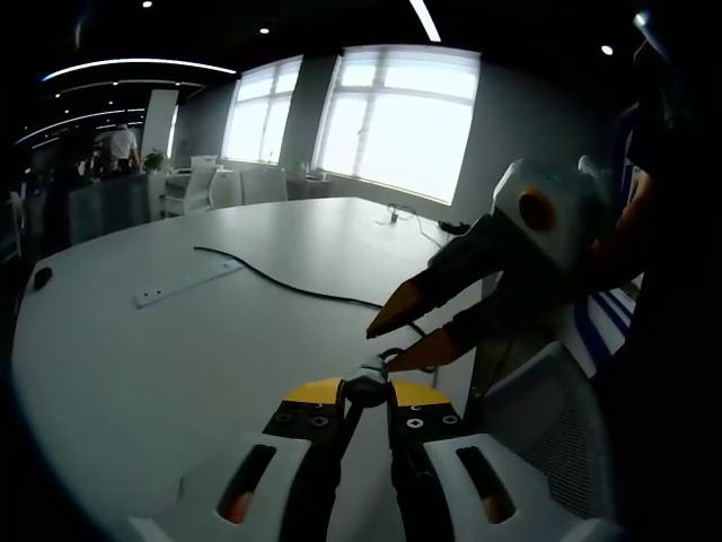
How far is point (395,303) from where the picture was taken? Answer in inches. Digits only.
6.5
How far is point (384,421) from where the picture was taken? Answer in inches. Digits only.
10.8
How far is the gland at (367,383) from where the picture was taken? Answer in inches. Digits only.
4.3
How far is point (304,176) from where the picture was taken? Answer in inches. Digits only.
104.7
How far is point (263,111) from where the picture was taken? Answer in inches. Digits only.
126.4
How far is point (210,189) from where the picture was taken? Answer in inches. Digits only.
88.7
